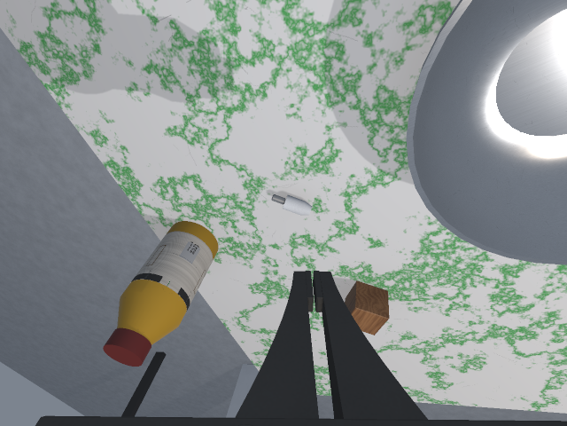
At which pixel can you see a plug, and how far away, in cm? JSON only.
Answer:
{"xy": [293, 204], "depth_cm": 25.3}

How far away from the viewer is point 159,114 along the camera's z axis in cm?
24.0

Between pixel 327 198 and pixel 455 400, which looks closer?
pixel 327 198

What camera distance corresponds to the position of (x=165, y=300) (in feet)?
0.806

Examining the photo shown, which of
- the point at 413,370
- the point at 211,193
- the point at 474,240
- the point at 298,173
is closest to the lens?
the point at 474,240

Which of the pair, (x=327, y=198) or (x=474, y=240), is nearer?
(x=474, y=240)

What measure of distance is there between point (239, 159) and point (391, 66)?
12.4 centimetres

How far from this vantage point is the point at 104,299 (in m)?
2.161

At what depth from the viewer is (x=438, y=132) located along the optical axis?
0.596ft

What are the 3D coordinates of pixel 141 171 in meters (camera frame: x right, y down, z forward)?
(-0.125, -0.036, 0.280)

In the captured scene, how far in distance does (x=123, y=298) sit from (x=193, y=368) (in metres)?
2.674

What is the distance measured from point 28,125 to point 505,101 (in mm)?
1693

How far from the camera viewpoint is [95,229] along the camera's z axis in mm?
1692

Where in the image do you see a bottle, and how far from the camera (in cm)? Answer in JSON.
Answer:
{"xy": [161, 292], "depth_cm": 24.7}

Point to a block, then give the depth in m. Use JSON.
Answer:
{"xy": [368, 306], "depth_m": 0.288}

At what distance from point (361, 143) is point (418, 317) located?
0.662 ft

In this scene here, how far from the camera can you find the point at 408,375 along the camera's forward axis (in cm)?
39.6

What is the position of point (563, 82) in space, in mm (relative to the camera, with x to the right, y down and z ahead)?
(149, -70, 170)

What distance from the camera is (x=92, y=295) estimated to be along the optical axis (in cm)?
215.7

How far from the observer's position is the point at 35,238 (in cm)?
186.9
